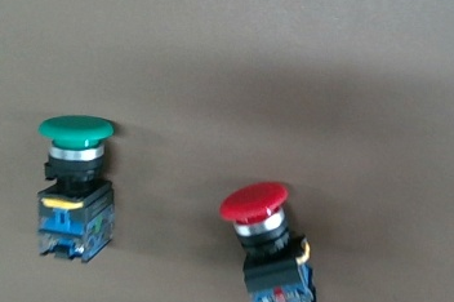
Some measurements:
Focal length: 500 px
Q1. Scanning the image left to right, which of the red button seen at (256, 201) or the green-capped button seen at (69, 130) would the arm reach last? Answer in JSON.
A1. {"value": "the red button"}

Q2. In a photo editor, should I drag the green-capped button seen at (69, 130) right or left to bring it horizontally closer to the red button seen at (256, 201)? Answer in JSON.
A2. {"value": "right"}

